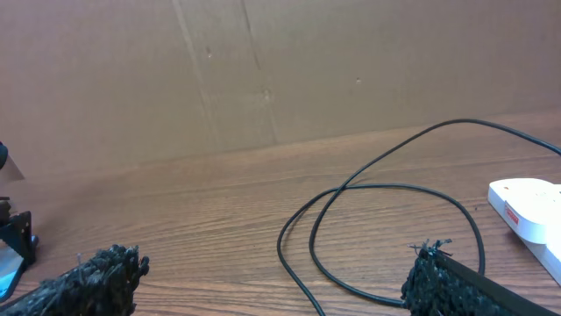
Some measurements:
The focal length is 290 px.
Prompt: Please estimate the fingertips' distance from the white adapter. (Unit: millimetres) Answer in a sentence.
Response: Measured at the fingertips, my distance to the white adapter is 322 mm.

